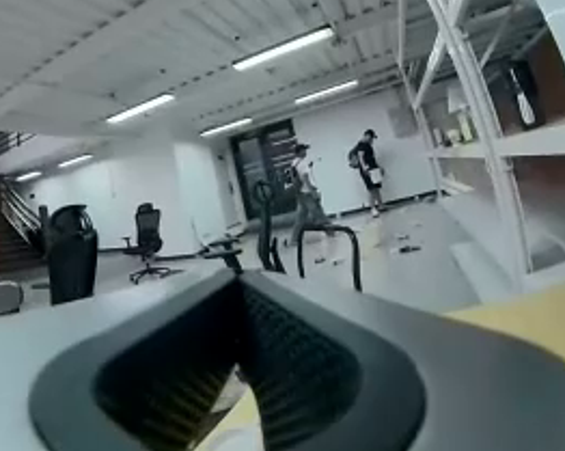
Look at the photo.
### What is the distance between the spot at (290, 91) and the spot at (184, 203), measured point to point?
A: 2.21 meters
B: 8.31 meters
C: 5.34 meters
D: 3.43 meters
A: 2.21 meters

### what is distance of the spot at (65, 3) to the camera
A: 2.57 meters
B: 5.30 meters
C: 1.78 meters
D: 3.69 meters
C: 1.78 meters

### What's the distance to the spot at (290, 91) from the camera position?
A: 0.88 meters
B: 1.49 meters
C: 4.33 meters
D: 2.54 meters
C: 4.33 meters

### Which is the more faraway one, the spot at (417, 143) or the spot at (387, 29)?
A: the spot at (387, 29)
B: the spot at (417, 143)
B: the spot at (417, 143)

### Between the spot at (333, 132) and the spot at (136, 190), what's the distance?
A: 3.00 meters
B: 1.57 meters
A: 3.00 meters

